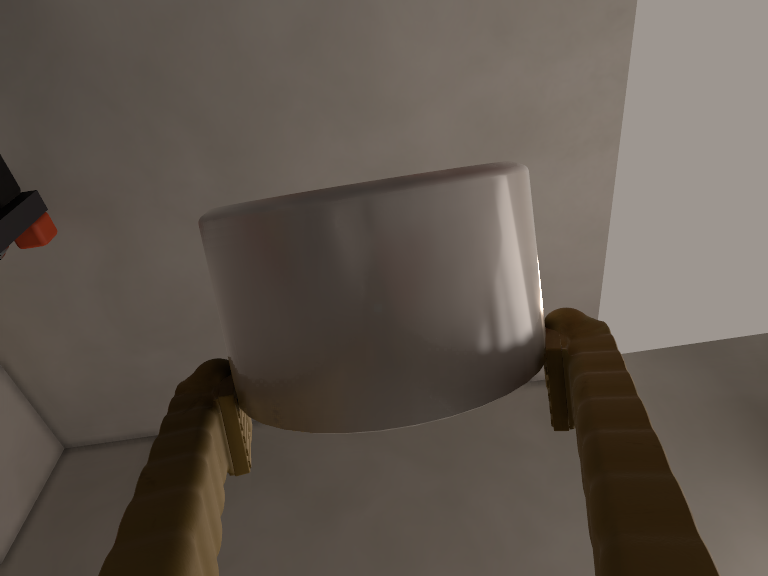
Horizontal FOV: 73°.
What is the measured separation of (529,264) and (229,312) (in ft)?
0.345

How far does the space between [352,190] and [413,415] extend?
0.070 m

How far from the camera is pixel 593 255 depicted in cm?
175.4

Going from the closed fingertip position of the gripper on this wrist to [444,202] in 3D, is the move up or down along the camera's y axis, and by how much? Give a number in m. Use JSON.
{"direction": "up", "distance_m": 0.065}

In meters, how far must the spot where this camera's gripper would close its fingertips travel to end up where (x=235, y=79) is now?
1.345

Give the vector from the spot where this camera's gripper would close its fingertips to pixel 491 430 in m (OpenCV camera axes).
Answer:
(0.392, 0.486, 1.678)

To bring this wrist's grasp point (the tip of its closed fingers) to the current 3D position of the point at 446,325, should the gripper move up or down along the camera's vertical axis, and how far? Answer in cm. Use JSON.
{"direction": "up", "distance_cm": 2.8}

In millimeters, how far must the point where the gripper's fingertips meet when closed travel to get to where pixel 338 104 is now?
1318

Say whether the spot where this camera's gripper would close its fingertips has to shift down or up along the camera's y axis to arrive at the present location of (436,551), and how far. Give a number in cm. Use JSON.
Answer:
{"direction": "down", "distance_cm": 76.0}

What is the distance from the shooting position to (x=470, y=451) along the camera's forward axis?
1.846 meters

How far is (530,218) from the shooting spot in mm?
184

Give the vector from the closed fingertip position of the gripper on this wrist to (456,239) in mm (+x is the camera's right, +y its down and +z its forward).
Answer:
(17, -54, -75)

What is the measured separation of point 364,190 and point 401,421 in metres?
0.071

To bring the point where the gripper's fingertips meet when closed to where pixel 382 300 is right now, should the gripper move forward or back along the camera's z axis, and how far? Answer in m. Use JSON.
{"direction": "back", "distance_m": 0.078}

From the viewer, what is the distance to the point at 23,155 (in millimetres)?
1449

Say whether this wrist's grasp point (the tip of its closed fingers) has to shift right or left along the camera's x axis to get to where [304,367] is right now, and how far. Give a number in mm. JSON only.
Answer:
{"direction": "left", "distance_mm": 29}

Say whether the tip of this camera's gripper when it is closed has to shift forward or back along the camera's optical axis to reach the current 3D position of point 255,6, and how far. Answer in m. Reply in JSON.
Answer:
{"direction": "forward", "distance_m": 1.048}

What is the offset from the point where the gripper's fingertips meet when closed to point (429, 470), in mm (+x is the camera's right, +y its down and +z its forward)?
(155, 597, 1575)

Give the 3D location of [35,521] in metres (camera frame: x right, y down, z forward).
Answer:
(-1.252, 0.839, 1.858)

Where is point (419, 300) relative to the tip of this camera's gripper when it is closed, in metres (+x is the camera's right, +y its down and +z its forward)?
(0.006, -0.036, -0.076)
